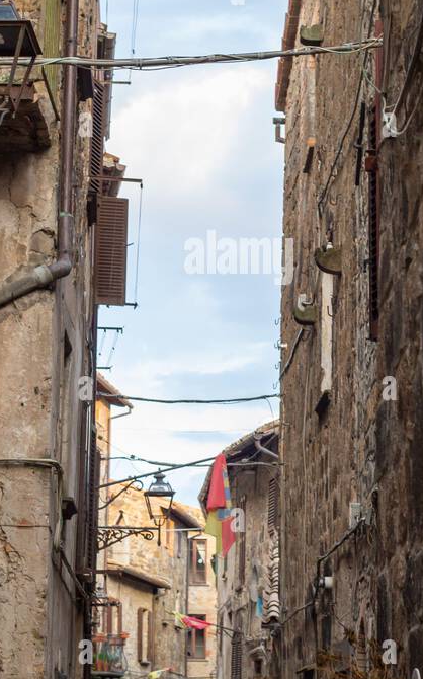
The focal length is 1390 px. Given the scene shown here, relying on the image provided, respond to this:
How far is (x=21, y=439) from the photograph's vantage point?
854cm

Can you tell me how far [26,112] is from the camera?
8.34 metres

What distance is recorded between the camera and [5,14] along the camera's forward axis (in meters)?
6.70

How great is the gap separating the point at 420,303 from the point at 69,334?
594 cm

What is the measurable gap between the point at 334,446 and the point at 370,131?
3758mm

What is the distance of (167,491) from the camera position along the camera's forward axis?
59.9ft

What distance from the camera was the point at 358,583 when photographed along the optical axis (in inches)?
350

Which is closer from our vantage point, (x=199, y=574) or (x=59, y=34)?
(x=59, y=34)

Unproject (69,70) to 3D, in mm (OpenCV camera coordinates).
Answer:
(-944, -1785, 9245)

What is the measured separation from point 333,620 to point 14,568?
319 cm

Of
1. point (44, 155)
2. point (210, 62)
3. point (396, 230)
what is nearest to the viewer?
point (396, 230)

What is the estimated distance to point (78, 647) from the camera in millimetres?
12810

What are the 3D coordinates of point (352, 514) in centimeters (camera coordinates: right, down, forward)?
(94, 116, 929)

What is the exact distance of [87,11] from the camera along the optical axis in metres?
12.2

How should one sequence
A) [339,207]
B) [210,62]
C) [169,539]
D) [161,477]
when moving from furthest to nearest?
[169,539]
[161,477]
[339,207]
[210,62]

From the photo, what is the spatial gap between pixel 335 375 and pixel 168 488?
7550 millimetres

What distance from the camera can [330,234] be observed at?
12104mm

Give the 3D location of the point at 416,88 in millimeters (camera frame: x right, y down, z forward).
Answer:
(725, -887, 4904)

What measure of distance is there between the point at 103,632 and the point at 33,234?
3048 cm

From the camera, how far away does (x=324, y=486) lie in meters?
11.8

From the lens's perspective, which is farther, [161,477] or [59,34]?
[161,477]

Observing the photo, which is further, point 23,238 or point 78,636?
point 78,636

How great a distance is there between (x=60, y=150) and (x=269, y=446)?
60.7ft
